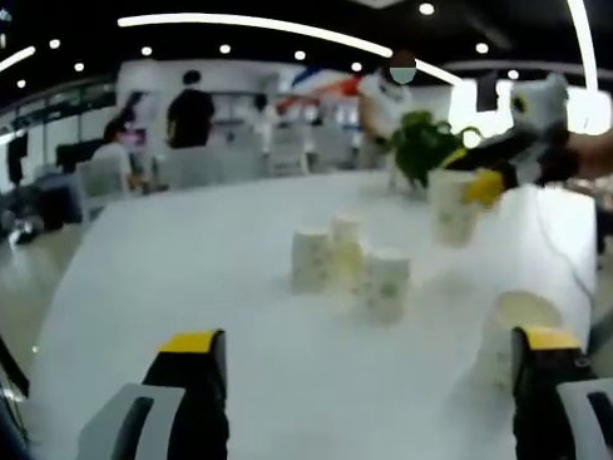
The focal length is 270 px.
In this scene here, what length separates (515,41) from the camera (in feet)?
7.615

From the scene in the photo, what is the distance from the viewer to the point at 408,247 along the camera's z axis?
0.489 metres

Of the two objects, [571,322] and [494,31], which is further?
[494,31]

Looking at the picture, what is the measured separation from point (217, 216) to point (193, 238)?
153mm

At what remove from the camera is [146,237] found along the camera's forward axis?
0.548 m

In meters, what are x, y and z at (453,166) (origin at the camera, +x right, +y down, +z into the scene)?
(0.186, -0.082, 0.299)

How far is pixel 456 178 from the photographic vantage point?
26.6 centimetres

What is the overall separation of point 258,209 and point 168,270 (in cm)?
36.1

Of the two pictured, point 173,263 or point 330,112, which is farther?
point 330,112

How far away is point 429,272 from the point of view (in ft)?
1.299

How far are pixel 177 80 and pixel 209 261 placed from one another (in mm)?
4986

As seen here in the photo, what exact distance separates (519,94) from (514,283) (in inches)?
11.64

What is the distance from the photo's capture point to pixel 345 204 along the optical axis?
0.778m

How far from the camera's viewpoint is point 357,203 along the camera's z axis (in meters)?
0.790

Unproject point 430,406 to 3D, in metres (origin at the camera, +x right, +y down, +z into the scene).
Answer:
(0.097, 0.156, 0.176)

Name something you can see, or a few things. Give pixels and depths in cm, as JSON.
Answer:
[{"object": "potted plant", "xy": [420, 142], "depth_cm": 73.4}, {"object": "lone cup", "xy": [502, 351], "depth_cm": 15.2}, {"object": "table", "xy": [184, 273], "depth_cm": 40.7}]

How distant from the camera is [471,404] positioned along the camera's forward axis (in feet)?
0.543

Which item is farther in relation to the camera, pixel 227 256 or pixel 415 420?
pixel 227 256
